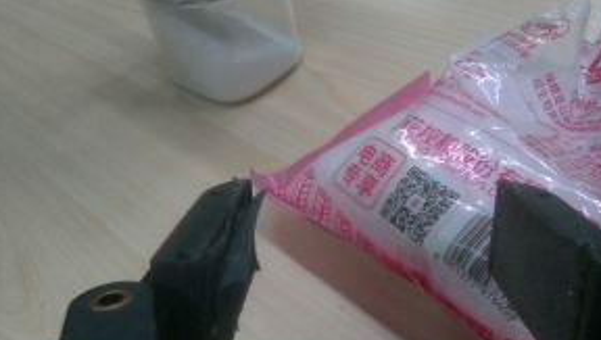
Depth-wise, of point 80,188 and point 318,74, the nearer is point 80,188.
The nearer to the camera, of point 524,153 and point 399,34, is point 524,153.
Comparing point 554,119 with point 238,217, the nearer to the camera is point 238,217.
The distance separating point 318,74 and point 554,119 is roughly 0.146 meters.
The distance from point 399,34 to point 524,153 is 0.180 meters.
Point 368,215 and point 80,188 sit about 0.163 meters from each other.
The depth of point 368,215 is 0.162 meters.
